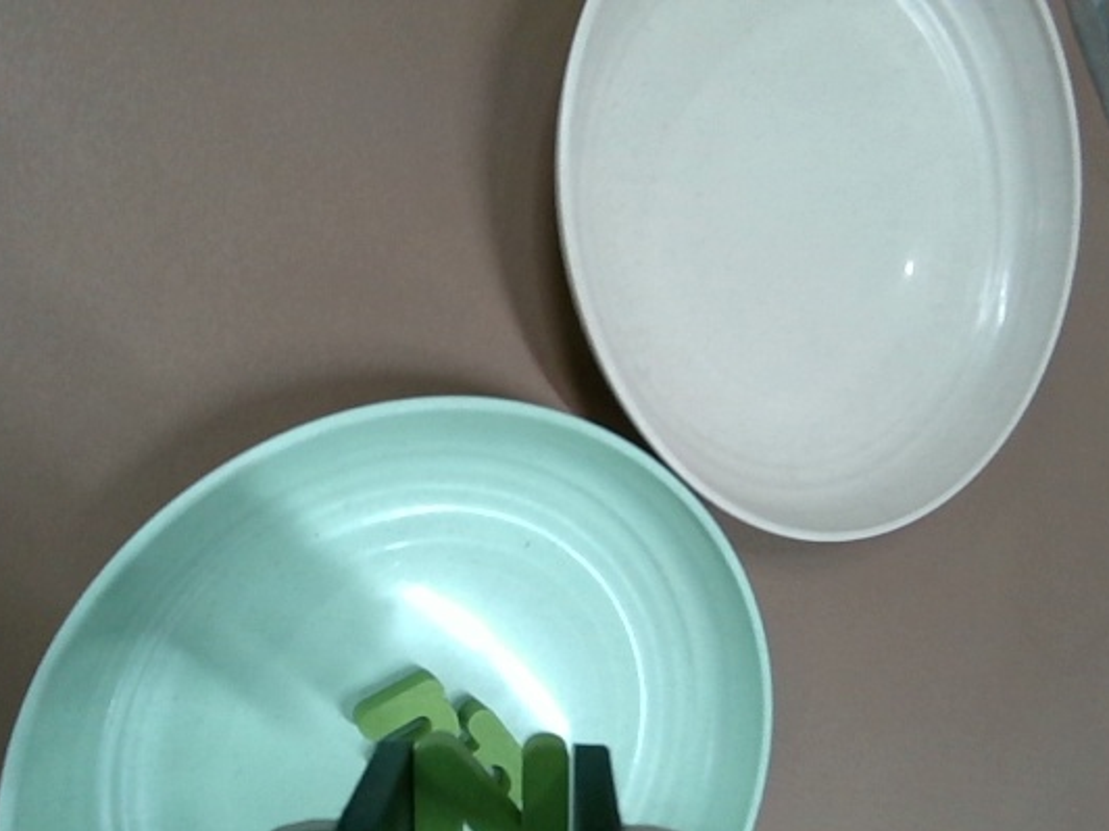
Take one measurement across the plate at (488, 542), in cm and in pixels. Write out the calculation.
Physical size ≈ 17.6 cm
Edges: (38, 672), (760, 626)
Apparent size = sqrt((760 - 38)^2 + (672 - 626)^2) = 723 px
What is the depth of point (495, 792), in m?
0.148
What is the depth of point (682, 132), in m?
0.230
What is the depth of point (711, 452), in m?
0.241
